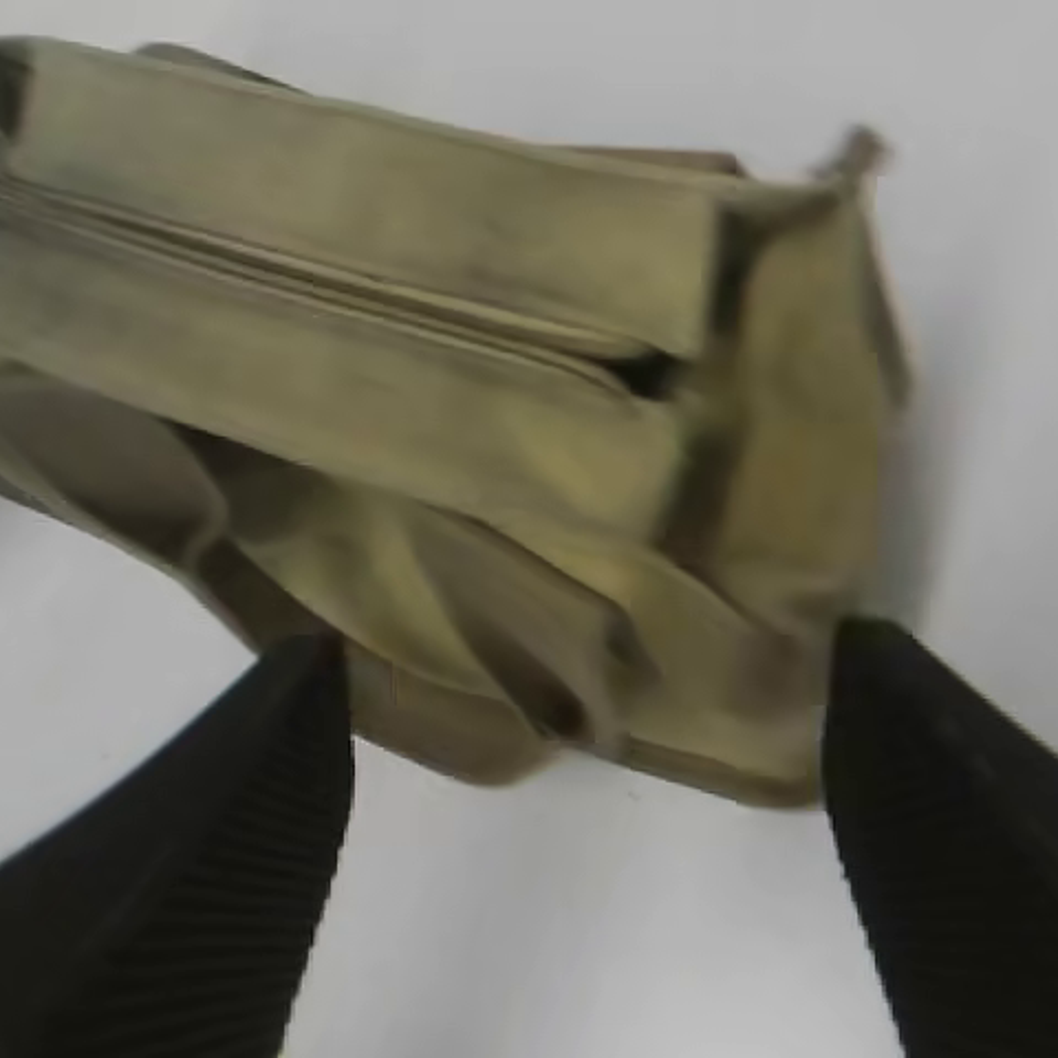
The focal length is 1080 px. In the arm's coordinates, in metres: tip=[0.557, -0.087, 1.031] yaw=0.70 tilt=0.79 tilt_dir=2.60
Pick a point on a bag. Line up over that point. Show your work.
Bag: pixel (378, 375)
Going straight down, the gripper lands at: (813, 786)
Gap right in the image ≈ -0.076 m
Gap up in the image ≈ 0.087 m
Image right, in the arm's axes = (cos(yaw), sin(yaw)) = (cos(0.70), sin(0.70)) = (0.765, 0.644)
Image up, in the arm's axes = (-sin(yaw), cos(yaw)) = (-0.644, 0.765)
Move = gap right * image right + gap up * image up = -0.076 * (0.765, 0.644) + 0.087 * (-0.644, 0.765) = (-0.114, 0.018) m
New position = tip + move = (0.557, -0.087) + (-0.114, 0.018) = (0.443, -0.069) m
Distance to move = sqrt((-0.114)^2 + 0.018^2) = 0.115 m
Lined up before moving (within 0.02 m)? 0.115 >= 0.02, so no
